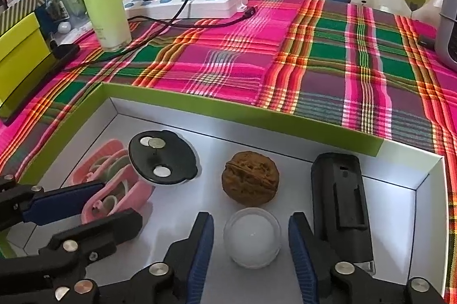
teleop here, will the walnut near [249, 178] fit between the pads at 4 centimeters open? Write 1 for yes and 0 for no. 1
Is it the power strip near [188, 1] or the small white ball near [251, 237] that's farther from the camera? the power strip
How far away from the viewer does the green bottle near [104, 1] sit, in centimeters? 23.5 centimeters
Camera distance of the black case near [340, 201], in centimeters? 11.5 centimeters
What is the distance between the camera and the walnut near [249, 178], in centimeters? 12.8 centimeters
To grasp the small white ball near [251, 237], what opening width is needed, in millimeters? 26 millimeters
